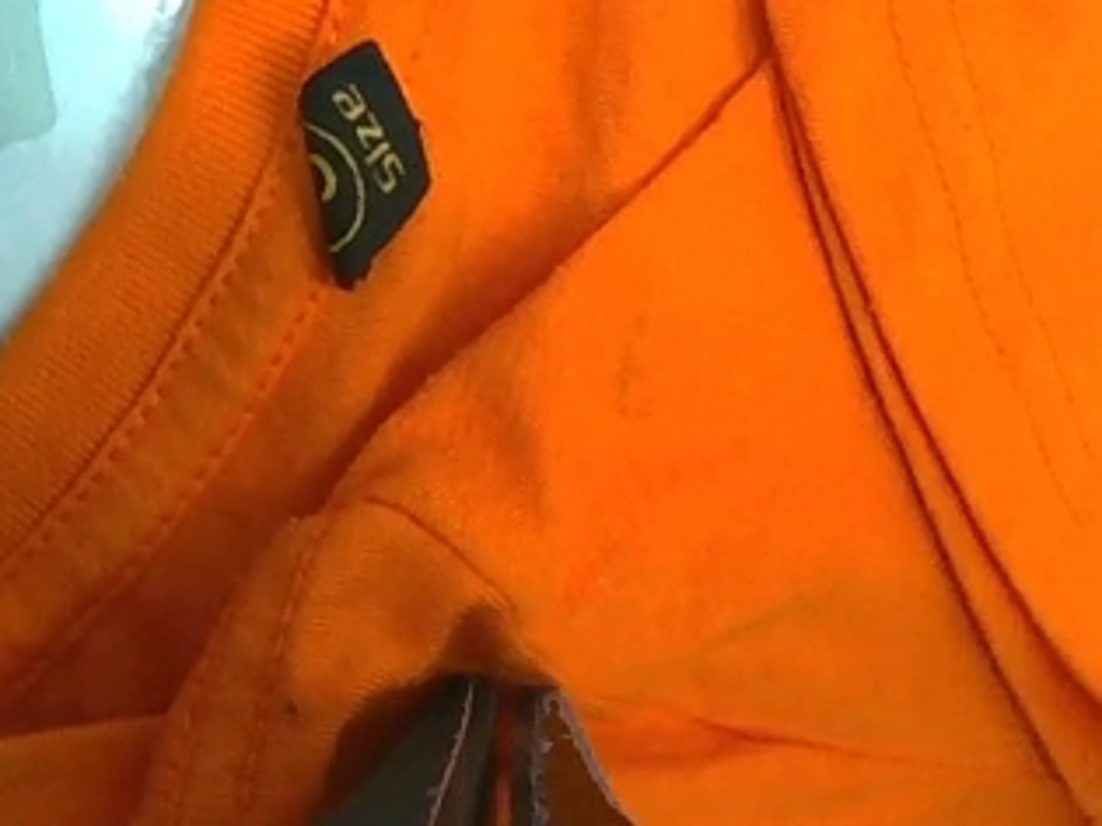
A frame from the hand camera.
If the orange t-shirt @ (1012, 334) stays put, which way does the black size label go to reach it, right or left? Right.
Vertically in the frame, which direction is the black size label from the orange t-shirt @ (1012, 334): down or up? Up.
